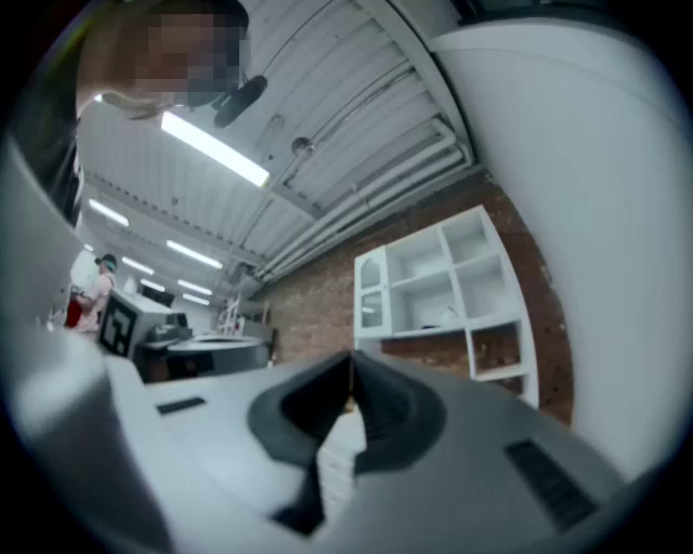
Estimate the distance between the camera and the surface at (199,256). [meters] About 2.71 m.
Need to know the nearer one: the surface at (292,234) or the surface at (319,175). The surface at (319,175).
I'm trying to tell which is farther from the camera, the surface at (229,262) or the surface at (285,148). The surface at (229,262).
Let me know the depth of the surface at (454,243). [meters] About 1.06 m.
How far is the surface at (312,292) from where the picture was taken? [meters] About 2.22 m.
